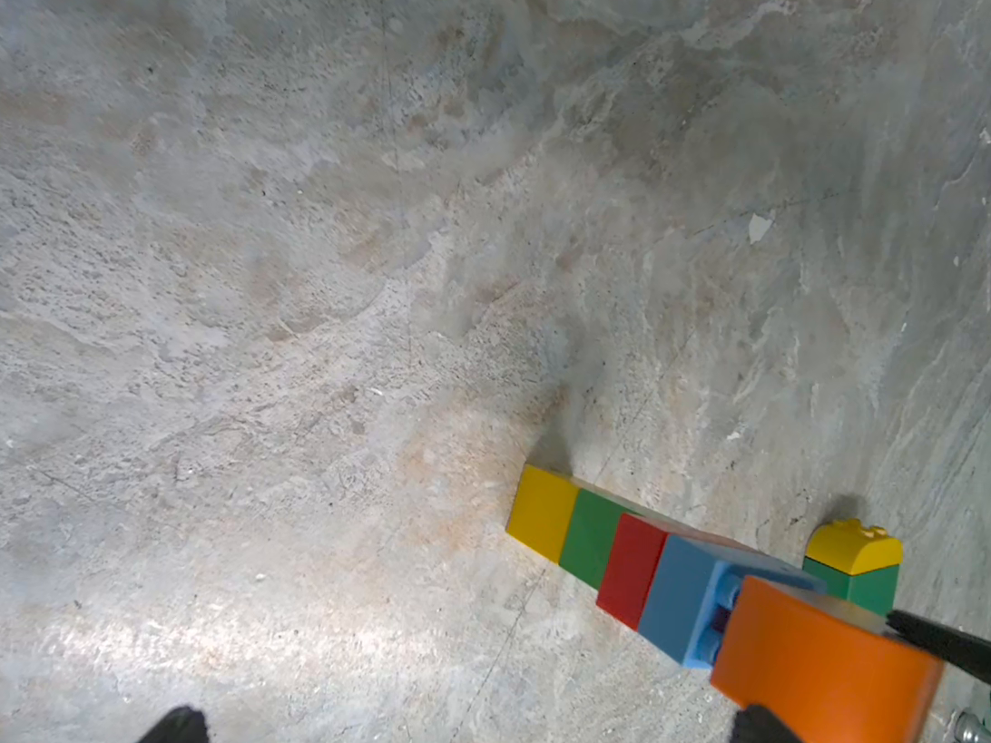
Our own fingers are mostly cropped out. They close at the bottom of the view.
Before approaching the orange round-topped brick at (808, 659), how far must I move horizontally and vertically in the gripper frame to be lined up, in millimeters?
The gripper should go 89 millimeters right and 44 millimeters down.
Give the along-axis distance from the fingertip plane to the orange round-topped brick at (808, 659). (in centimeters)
Something like 4.9 centimeters.
